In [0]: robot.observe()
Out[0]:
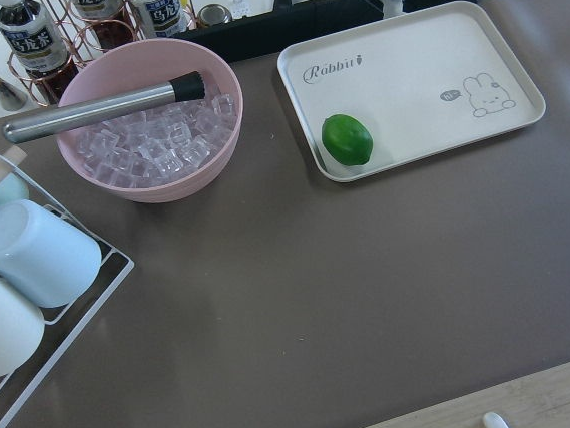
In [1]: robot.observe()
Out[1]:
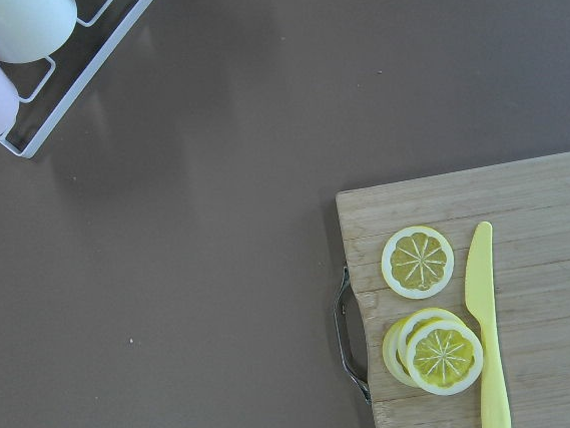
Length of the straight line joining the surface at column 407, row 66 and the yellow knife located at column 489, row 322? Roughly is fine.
approximately 0.22m
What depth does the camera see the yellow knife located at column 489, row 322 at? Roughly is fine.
approximately 0.37m
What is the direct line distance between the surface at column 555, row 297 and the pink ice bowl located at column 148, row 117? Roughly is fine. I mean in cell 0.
approximately 0.49m
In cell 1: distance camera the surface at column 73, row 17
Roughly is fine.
approximately 0.34m
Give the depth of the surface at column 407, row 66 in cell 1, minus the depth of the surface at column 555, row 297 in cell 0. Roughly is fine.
-0.09m
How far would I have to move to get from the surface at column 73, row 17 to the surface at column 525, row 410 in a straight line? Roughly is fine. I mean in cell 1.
approximately 0.46m
